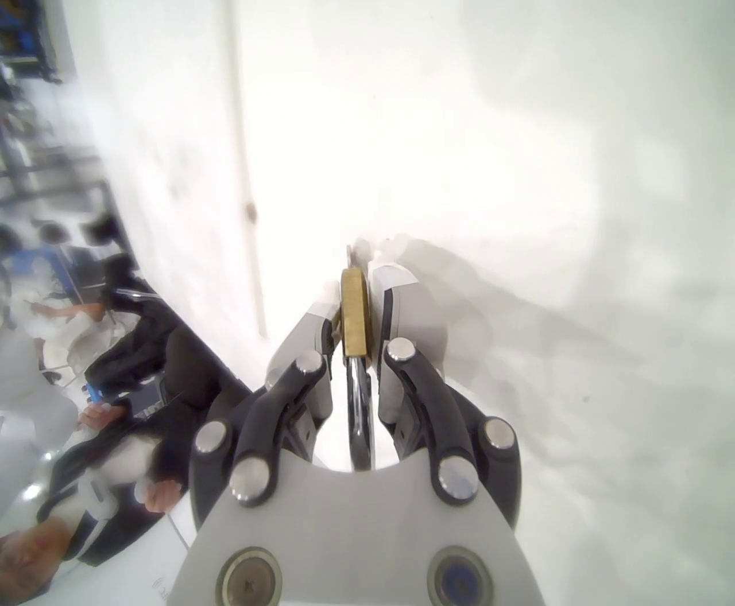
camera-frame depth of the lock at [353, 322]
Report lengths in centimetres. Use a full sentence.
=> The depth of the lock at [353, 322] is 9.5 cm.
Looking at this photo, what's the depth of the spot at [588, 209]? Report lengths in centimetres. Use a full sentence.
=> From the viewpoint of this photo, the spot at [588, 209] is 7.2 cm away.
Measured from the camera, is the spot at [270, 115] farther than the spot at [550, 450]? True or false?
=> true
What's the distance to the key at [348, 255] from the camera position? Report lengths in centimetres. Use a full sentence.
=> From the viewpoint of this photo, the key at [348, 255] is 13.2 cm away.
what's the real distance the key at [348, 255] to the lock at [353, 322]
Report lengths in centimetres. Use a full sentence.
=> Taking depth into account, the key at [348, 255] and the lock at [353, 322] are 4.7 cm apart.
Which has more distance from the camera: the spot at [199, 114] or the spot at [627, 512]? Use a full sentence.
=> Looking at the spot at [627, 512] and the spot at [199, 114], the one further back is the spot at [199, 114].
